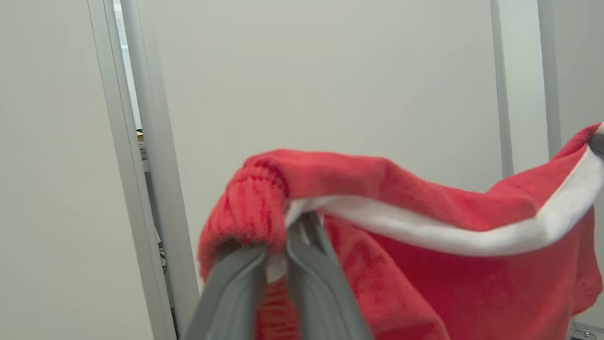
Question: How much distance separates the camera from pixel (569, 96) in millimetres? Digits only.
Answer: 858

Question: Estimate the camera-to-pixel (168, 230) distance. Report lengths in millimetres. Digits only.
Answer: 490

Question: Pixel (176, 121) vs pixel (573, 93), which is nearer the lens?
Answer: pixel (176, 121)

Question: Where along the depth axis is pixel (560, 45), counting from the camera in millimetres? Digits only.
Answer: 851

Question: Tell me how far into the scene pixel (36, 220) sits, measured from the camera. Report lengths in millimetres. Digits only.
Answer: 391

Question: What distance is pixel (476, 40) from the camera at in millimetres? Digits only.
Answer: 969

